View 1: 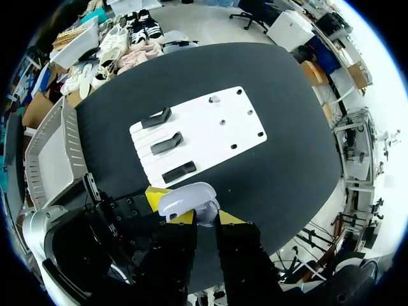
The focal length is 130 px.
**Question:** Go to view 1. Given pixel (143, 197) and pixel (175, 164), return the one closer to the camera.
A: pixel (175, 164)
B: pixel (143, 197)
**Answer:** B

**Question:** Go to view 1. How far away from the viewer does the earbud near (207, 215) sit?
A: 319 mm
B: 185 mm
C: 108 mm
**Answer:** C

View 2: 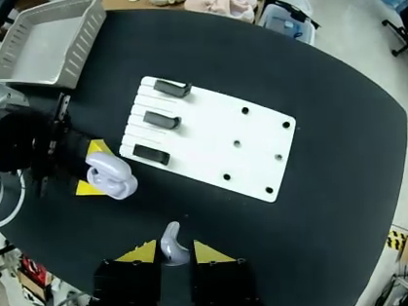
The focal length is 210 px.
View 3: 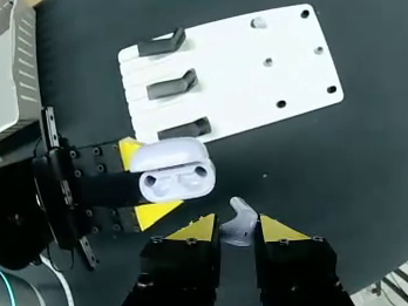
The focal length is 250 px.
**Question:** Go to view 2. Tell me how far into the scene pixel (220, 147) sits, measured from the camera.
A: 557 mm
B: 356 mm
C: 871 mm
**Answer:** B

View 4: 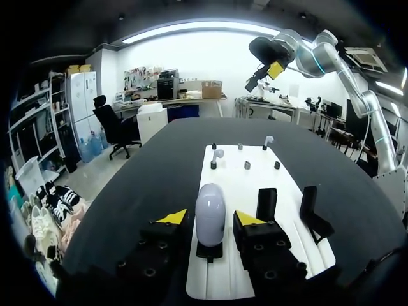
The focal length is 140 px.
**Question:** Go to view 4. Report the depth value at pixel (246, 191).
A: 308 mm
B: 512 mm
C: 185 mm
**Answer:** C

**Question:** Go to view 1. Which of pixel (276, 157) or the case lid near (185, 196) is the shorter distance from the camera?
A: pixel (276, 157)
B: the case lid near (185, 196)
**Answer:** B

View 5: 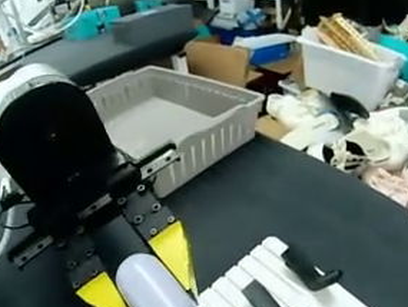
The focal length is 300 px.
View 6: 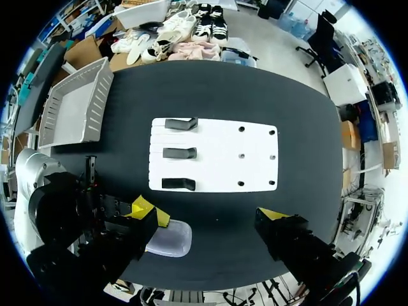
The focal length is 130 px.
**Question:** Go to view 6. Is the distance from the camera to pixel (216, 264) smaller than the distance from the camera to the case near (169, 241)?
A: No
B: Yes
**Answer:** A

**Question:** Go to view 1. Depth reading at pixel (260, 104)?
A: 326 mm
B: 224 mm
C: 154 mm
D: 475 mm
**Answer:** A

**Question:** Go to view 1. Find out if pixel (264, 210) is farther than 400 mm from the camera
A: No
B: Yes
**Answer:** A

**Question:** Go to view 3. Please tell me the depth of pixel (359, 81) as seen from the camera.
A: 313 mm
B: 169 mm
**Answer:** A

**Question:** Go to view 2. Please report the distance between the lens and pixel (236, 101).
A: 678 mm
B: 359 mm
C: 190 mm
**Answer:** B

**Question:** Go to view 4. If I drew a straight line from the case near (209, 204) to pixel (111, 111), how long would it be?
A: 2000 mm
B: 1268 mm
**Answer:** A

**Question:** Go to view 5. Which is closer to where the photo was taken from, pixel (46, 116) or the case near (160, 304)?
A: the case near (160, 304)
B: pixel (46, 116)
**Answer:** A

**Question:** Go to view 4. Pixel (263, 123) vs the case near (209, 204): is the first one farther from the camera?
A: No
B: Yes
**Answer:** B

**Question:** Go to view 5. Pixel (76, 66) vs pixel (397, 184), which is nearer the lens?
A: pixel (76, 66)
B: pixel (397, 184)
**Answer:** B

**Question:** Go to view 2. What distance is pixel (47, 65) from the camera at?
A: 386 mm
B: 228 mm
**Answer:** A

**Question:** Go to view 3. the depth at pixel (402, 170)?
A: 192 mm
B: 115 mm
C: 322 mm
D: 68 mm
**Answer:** C

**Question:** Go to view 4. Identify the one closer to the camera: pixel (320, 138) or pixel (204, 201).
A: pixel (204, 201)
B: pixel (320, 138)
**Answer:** A

